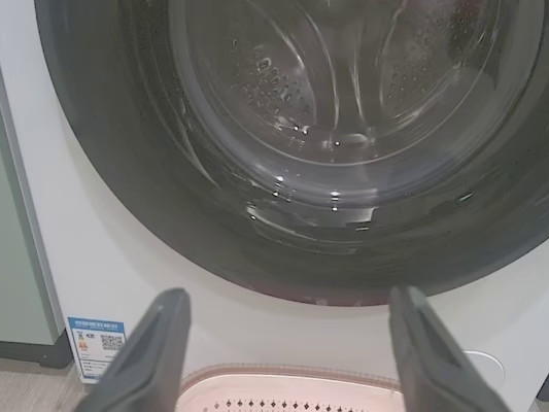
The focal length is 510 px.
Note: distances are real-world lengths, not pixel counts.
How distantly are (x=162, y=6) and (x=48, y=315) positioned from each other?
1.342ft

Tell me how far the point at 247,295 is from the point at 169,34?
27.9 cm

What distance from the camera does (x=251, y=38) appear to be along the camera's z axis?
478 mm

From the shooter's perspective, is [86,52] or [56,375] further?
[56,375]

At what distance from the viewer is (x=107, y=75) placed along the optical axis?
435 millimetres

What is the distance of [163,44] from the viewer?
452 millimetres

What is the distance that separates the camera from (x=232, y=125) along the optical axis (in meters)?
0.509

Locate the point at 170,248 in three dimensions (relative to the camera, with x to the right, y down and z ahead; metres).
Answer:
(-0.103, 0.043, 0.512)

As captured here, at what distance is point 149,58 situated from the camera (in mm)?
443

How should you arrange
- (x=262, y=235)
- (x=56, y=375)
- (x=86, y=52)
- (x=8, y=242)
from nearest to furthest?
(x=86, y=52), (x=262, y=235), (x=8, y=242), (x=56, y=375)

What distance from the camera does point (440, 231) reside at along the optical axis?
476 millimetres

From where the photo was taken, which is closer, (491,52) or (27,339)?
(491,52)

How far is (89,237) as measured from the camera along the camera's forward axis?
55.4 cm

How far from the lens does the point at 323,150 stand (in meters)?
0.518

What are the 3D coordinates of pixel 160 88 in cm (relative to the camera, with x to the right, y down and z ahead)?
(-9.7, -10.0, 45.5)

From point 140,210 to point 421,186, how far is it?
0.278 meters

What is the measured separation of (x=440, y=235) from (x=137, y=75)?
0.305 m

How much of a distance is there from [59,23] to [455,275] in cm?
40.5

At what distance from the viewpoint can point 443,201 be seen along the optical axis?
47.4 cm

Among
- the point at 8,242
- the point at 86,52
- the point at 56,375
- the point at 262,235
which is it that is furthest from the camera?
the point at 56,375

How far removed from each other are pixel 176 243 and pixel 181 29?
0.638 ft

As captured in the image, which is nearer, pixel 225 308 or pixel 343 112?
pixel 343 112

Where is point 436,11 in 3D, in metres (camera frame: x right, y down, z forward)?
(0.137, -0.163, 0.441)
